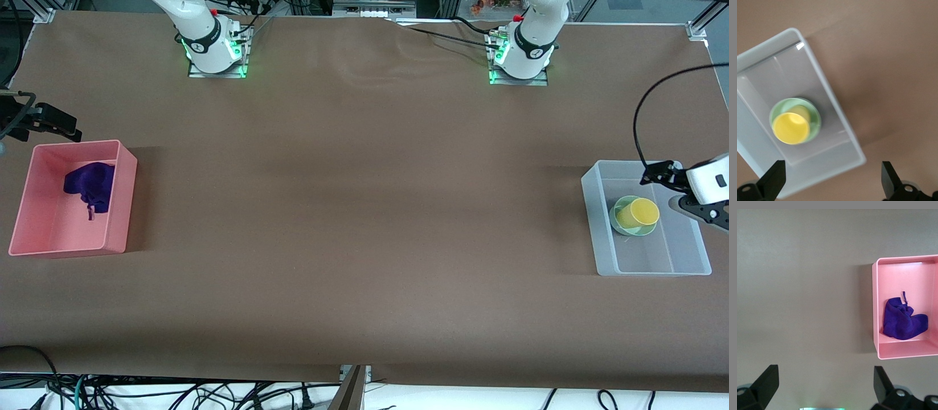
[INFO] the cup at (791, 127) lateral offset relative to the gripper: Left by 0.107 m.
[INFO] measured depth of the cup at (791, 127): 0.354 m.
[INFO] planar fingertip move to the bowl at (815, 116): Left by 0.064 m; up by 0.006 m.
